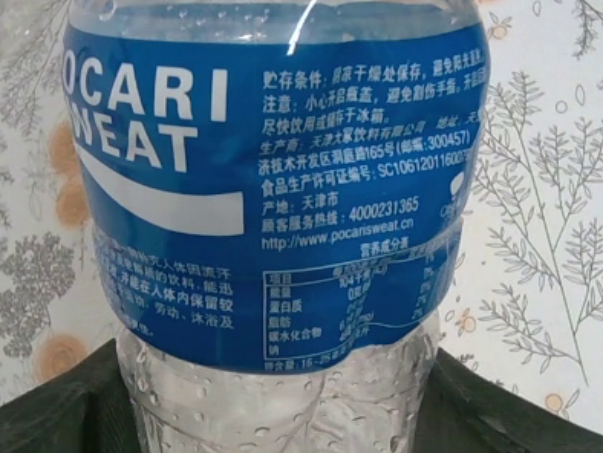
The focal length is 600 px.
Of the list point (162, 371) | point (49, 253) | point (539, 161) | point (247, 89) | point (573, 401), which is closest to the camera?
point (247, 89)

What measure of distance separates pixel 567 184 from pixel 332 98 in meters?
0.292

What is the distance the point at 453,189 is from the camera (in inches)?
3.20

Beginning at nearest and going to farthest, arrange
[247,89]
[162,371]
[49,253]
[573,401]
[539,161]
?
[247,89] < [162,371] < [573,401] < [539,161] < [49,253]

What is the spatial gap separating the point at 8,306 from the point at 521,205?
0.328m

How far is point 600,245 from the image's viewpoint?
0.315 m

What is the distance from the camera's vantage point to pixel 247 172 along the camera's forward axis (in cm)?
6.9

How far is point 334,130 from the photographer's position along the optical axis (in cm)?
6.8

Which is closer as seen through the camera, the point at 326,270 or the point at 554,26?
the point at 326,270

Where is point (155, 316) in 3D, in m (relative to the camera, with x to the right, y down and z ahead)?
(-0.021, 0.013, 0.083)

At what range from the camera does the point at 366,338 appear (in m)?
0.087

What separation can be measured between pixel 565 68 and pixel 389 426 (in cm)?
29.2

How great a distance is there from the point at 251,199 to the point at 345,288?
18 mm

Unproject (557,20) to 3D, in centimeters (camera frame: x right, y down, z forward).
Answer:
(14.1, -11.3, 34.2)

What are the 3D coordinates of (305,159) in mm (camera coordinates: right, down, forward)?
(0, -7, 69)

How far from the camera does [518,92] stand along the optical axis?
0.340 m

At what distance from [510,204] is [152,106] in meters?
0.291

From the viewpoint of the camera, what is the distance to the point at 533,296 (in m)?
0.318

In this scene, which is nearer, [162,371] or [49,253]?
[162,371]

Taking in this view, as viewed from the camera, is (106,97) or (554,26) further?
(554,26)

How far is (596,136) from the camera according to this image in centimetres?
32.6

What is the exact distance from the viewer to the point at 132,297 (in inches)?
3.34
